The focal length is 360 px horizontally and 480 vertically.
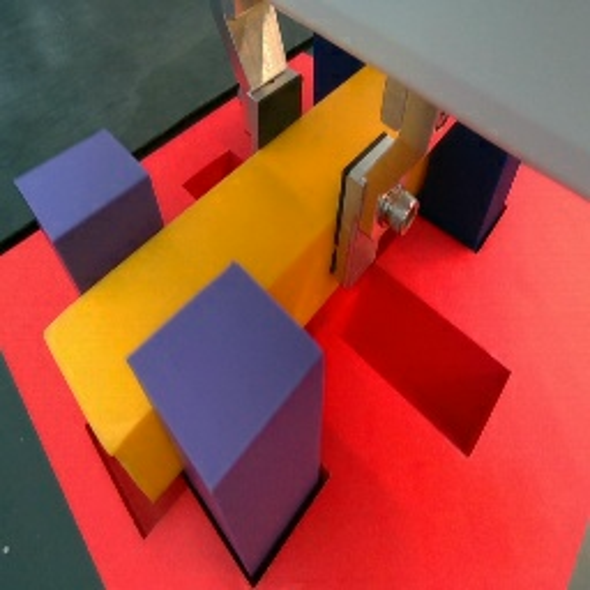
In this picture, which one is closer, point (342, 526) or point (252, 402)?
point (252, 402)

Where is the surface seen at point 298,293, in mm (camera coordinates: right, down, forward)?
(4, -1, 122)

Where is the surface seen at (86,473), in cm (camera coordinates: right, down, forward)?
(-6.8, 4.4, 12.0)

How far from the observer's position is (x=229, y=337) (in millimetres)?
77

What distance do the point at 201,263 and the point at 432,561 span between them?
0.094 m

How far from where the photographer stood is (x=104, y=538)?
0.360ft

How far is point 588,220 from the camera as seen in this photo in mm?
169

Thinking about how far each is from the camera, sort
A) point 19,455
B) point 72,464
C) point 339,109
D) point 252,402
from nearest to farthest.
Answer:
point 252,402 < point 72,464 < point 339,109 < point 19,455

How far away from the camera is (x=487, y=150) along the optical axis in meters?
0.139

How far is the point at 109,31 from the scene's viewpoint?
0.290m

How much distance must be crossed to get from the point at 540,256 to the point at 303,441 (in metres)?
0.137

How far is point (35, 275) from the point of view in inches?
6.56

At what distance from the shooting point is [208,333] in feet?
0.256

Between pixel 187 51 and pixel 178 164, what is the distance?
0.165 m

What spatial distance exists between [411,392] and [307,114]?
4.34 inches

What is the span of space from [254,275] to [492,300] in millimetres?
104

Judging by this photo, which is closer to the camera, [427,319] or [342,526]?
[342,526]

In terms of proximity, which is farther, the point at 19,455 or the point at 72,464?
the point at 19,455

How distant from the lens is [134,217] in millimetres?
111

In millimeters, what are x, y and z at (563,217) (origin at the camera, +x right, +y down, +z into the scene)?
(131, -29, 171)

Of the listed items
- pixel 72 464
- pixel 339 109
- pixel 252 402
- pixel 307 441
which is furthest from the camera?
pixel 339 109

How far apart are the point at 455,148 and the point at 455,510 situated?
0.104m

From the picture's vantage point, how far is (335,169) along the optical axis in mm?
129
